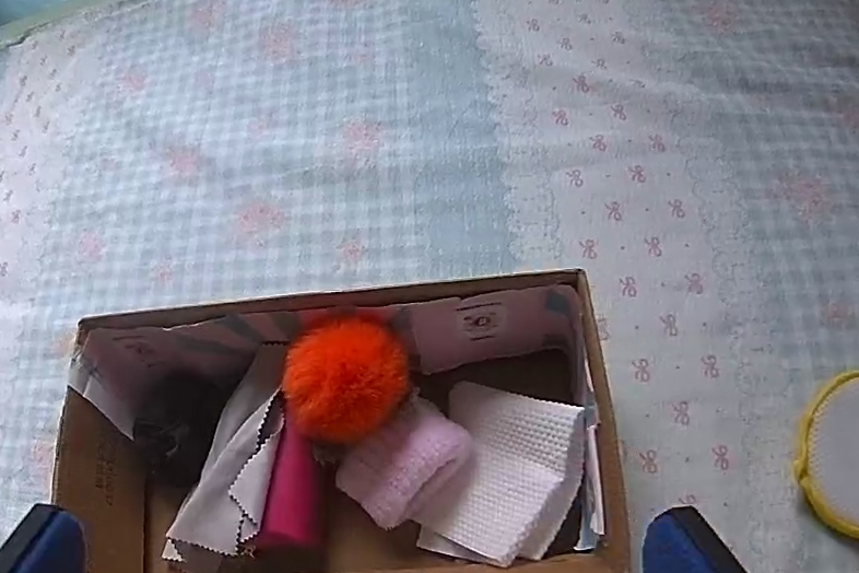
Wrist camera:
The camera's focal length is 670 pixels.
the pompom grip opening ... 7.1 centimetres
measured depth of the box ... 40.4 centimetres
